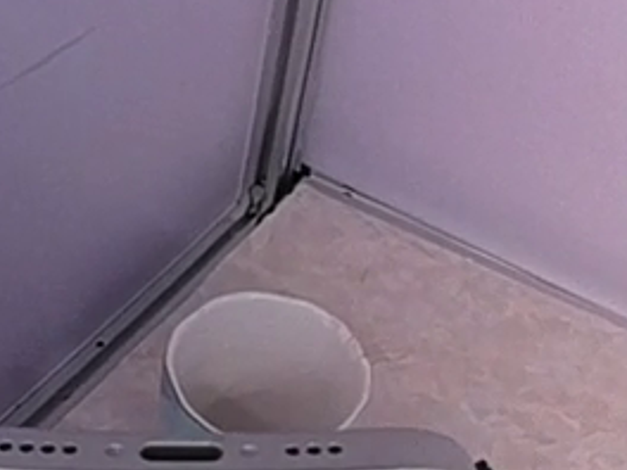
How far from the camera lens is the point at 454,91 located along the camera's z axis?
1.864 feet

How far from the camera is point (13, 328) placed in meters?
0.421

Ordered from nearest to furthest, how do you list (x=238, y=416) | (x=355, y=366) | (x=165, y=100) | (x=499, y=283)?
(x=355, y=366)
(x=238, y=416)
(x=165, y=100)
(x=499, y=283)

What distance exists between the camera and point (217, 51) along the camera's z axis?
0.502 m

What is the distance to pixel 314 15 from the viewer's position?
1.854ft

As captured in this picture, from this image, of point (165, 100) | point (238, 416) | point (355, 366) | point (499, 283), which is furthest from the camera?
point (499, 283)

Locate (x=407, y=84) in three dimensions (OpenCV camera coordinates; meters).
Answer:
(0.067, -0.104, 0.582)

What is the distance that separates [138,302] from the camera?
53.4 centimetres

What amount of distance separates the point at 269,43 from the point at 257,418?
290 mm

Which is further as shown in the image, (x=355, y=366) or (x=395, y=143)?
(x=395, y=143)

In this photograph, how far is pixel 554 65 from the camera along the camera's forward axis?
526 mm

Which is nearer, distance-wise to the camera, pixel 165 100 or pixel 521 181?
pixel 165 100

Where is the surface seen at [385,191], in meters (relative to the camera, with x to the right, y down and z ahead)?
(0.055, -0.033, 0.635)

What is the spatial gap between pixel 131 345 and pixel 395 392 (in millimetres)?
160

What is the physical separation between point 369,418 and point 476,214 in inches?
8.15

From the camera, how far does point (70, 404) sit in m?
0.437

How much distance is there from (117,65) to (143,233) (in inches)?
5.35

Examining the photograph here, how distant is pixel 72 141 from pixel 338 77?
0.831 feet

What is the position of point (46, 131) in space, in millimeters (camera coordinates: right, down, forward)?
(-124, -47, 376)

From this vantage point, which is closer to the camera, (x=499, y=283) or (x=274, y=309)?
(x=274, y=309)

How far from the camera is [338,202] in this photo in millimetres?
610

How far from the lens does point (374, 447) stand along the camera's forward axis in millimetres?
88

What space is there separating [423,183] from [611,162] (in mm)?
141
